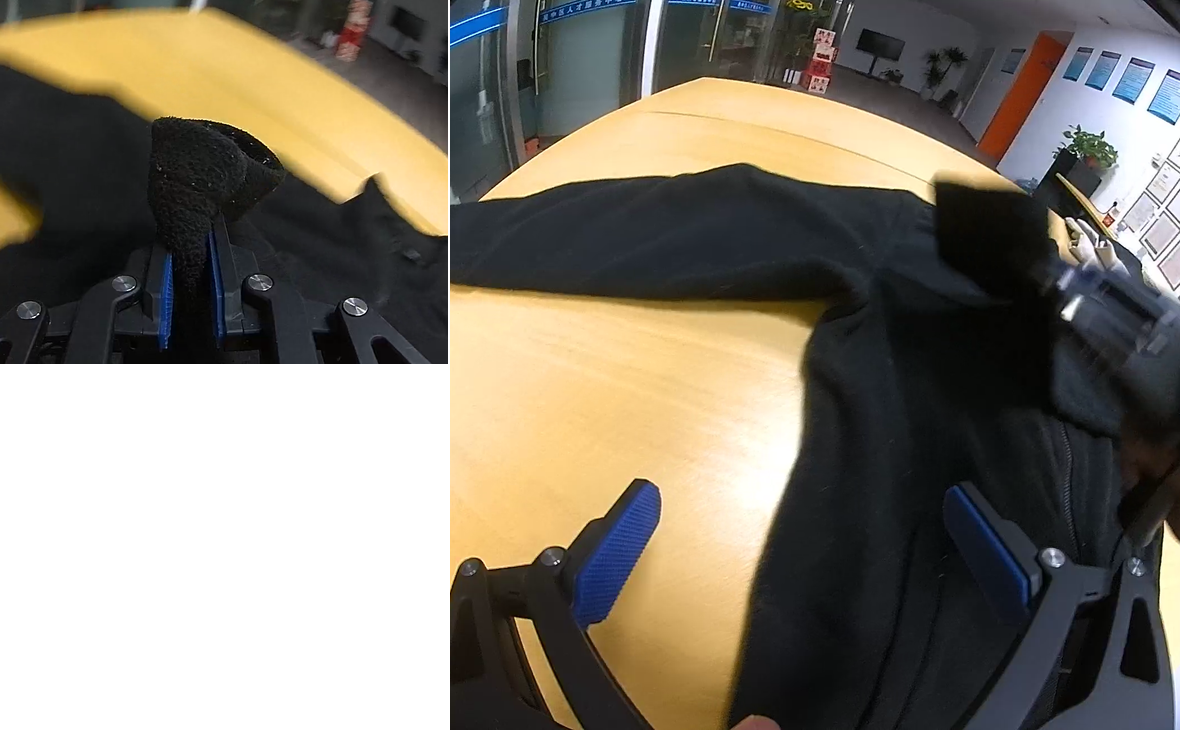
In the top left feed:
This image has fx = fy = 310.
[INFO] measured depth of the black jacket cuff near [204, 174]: 10.2 centimetres
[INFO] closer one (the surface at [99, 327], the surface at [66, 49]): The surface at [99, 327]
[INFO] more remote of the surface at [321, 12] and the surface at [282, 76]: The surface at [321, 12]
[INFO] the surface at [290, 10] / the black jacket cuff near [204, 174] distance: 411.1 centimetres
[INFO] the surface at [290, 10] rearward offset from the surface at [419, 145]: 280.6 centimetres
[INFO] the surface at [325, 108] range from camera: 59.8 centimetres
